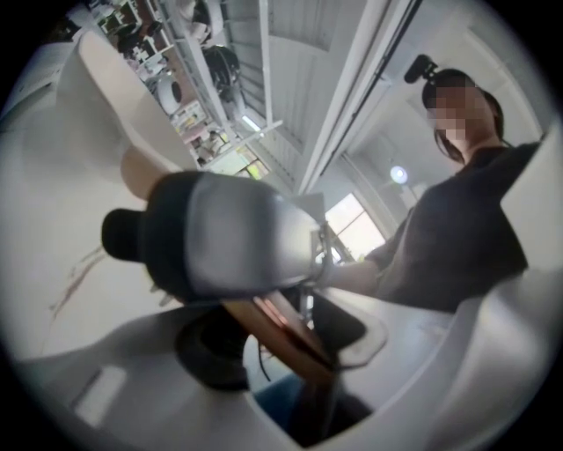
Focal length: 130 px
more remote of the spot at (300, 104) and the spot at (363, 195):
The spot at (363, 195).
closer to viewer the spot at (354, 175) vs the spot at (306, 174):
The spot at (306, 174).
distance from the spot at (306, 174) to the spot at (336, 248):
3.00 meters.
